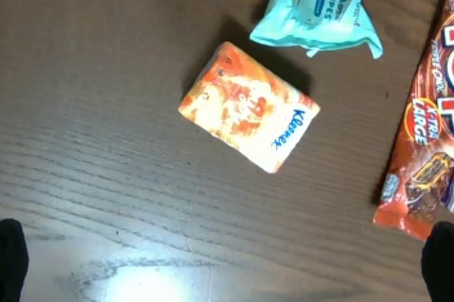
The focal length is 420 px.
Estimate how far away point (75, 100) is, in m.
0.27
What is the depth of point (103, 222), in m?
0.28
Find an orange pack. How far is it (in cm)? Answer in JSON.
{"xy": [243, 103], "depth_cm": 25.6}
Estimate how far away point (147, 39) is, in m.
0.28
